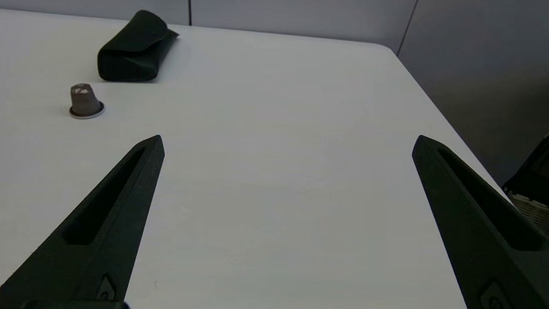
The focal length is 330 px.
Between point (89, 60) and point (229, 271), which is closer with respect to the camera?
point (229, 271)

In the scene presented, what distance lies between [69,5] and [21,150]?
0.417 meters

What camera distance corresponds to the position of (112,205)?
0.090 metres

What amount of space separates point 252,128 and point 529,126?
74.8 cm

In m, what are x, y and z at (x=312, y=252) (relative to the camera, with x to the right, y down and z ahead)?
(0.027, 0.070, 0.232)

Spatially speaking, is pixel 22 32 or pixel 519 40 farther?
pixel 519 40

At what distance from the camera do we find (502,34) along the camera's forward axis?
0.645 metres

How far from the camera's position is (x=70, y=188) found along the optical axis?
0.253 meters

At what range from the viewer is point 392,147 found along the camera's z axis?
35.0cm

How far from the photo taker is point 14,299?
2.38 inches

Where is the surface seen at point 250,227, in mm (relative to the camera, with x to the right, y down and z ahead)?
(-18, 55, 243)

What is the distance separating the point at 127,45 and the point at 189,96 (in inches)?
4.39

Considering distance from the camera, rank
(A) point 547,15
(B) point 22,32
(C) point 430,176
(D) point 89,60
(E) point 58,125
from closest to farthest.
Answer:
(C) point 430,176
(E) point 58,125
(D) point 89,60
(B) point 22,32
(A) point 547,15

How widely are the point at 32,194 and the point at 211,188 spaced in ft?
0.459

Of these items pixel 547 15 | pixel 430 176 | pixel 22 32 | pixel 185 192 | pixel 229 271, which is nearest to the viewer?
pixel 430 176

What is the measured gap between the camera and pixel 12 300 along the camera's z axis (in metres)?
0.060

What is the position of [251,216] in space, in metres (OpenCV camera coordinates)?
(-0.018, 0.048, 0.252)

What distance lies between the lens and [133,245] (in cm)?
9.2

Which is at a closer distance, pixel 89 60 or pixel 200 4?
pixel 89 60

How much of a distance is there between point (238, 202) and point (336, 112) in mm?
194

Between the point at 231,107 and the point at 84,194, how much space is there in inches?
7.34

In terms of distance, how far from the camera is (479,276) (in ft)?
0.281

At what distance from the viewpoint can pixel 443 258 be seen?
24.0 cm
